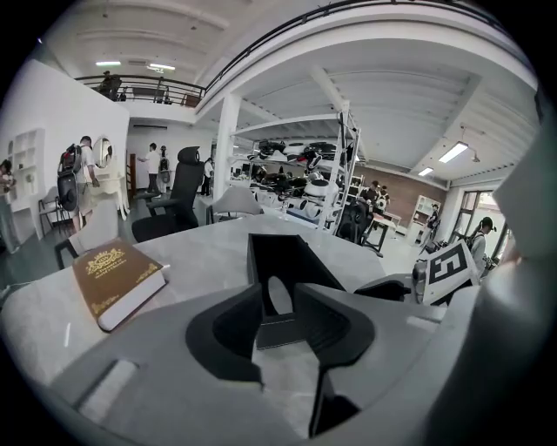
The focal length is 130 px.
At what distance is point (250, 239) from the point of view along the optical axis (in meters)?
0.276

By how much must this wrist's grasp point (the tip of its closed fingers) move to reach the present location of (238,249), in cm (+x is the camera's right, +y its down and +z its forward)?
(-12.9, 3.9, 29.0)

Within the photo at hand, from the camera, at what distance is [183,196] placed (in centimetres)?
105.6

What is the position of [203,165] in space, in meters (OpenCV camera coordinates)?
(-0.644, -0.479, 1.005)

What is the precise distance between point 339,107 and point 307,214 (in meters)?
2.258

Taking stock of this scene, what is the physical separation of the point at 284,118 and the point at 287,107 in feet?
2.236

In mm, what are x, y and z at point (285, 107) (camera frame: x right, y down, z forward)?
(205, -2725, 2600)

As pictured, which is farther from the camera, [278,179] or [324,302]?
[278,179]

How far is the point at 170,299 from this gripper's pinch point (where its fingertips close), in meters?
0.248

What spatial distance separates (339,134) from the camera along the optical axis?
925mm

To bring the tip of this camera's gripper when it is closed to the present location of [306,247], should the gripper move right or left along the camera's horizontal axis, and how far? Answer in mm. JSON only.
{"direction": "right", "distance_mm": 57}

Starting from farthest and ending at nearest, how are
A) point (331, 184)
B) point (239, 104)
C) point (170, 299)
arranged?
point (239, 104), point (331, 184), point (170, 299)

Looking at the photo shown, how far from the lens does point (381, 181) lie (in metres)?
4.504

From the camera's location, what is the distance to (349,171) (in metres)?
1.444

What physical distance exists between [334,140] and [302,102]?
5.590 ft

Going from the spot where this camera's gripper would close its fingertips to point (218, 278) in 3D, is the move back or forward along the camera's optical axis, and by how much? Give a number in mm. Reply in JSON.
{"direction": "forward", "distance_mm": 163}

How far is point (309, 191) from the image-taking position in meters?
1.270

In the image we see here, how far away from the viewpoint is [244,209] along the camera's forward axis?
129.6cm

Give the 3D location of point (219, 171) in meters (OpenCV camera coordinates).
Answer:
(-1.084, -0.924, 2.275)

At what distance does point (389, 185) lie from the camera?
4.292m

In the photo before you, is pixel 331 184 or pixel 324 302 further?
pixel 331 184

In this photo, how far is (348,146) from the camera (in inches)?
55.81

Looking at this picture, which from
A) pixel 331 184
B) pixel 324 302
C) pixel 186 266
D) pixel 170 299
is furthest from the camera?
pixel 331 184

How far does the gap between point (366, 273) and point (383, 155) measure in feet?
18.725

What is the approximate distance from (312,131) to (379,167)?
4.957 metres

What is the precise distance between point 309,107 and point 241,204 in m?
2.865
